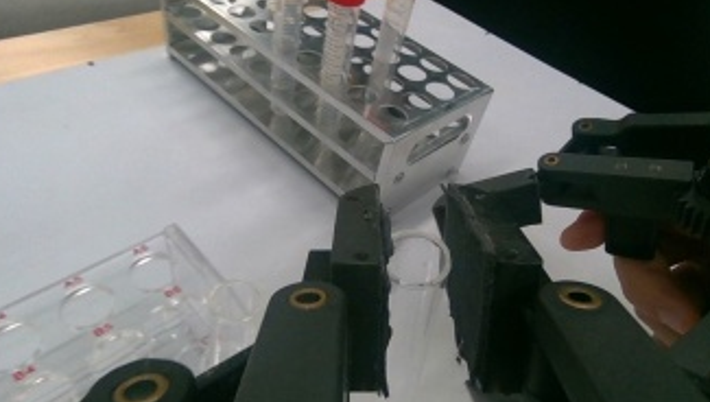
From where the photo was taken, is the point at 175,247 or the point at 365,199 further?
the point at 175,247

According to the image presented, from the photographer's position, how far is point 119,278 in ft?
0.559

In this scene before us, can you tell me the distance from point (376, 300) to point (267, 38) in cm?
26.9

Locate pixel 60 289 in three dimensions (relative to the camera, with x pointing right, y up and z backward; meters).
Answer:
(-0.102, -0.031, -0.163)

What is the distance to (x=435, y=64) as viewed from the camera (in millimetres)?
327

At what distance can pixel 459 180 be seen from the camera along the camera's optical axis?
35.4 cm

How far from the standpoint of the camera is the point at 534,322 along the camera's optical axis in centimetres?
7.5

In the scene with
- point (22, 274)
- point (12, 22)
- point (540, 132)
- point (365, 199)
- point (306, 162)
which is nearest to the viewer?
point (365, 199)

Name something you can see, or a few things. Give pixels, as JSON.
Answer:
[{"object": "uncapped clear test tube", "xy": [409, 317]}]

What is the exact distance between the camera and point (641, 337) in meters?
0.062

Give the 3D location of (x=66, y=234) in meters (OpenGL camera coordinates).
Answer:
(-0.160, -0.019, -0.263)

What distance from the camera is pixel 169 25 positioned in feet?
1.252

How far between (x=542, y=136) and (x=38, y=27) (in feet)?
6.045

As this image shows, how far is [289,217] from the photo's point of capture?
299 millimetres

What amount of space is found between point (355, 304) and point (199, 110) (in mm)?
318

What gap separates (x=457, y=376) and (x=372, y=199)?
0.553 ft

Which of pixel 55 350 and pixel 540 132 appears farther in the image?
pixel 540 132

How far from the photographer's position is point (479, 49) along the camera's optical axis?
0.521 meters
